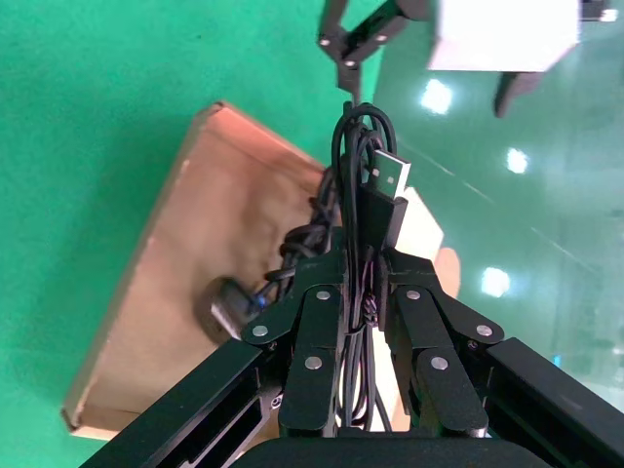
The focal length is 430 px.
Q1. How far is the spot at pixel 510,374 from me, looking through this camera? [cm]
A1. Close to 9 cm.

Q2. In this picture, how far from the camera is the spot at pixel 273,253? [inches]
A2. Its depth is about 15 in.

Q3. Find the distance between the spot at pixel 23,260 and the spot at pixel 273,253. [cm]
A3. About 18 cm, straight-line.

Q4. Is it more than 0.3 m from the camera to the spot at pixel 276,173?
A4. Yes

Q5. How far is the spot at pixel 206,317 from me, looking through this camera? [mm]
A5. I'd estimate 344 mm.

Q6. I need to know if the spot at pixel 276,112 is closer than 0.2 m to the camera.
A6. No

